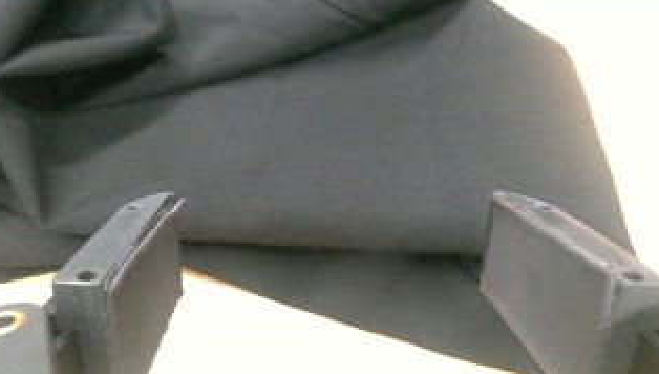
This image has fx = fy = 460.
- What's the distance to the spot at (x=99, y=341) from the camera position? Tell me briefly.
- Around 6.3 centimeters.
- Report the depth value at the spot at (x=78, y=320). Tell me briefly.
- The camera is 6.3 centimeters from the spot at (x=78, y=320).
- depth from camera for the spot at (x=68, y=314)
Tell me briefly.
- I'd say 6.3 centimeters.
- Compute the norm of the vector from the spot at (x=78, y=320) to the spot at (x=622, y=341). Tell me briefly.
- roughly 8.1 centimeters
